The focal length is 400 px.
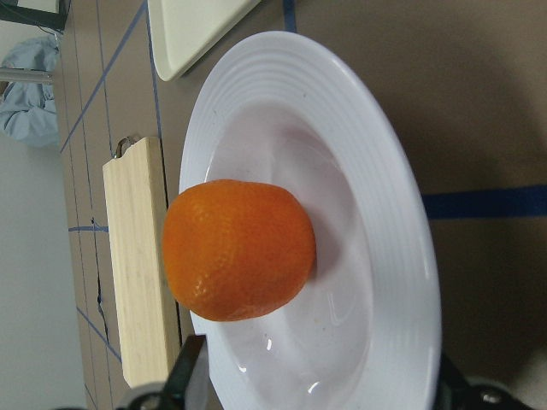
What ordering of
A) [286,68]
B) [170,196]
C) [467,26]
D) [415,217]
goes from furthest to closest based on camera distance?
1. [170,196]
2. [286,68]
3. [467,26]
4. [415,217]

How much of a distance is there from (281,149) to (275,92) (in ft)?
0.116

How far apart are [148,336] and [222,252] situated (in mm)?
350

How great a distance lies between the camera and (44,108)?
1696 millimetres

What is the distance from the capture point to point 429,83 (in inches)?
5.75

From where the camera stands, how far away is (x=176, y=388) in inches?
4.47

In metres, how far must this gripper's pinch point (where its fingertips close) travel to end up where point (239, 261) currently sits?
0.045

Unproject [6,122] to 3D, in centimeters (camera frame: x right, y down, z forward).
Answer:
(-119.3, -35.0, 172.1)

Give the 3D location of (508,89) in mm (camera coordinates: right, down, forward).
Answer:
(72, -36, 124)

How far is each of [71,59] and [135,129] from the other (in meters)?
0.521

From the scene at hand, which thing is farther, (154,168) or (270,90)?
(154,168)

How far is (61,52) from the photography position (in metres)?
0.987

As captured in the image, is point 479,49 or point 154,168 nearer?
point 479,49

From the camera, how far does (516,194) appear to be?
124 mm

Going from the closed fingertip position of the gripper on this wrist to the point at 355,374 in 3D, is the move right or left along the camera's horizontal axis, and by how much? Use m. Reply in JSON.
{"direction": "right", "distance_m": 0.021}

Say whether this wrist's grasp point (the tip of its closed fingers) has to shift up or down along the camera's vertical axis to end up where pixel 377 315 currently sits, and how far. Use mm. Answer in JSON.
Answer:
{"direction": "up", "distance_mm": 23}

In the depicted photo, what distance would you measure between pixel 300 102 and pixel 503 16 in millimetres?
77

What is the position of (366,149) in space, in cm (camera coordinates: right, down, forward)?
(2.8, -1.7, 12.6)

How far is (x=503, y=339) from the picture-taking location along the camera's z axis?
131 millimetres

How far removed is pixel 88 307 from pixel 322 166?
94.9cm

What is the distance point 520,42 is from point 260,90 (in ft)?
0.364

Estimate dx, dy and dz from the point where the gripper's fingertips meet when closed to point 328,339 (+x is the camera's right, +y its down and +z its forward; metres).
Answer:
(0.015, 0.010, 0.041)

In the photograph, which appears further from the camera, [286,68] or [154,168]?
[154,168]

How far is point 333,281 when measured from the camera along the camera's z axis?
0.196 meters

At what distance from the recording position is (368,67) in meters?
0.170

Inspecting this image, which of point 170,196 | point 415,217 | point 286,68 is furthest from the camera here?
point 170,196

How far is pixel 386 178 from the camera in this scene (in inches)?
4.68
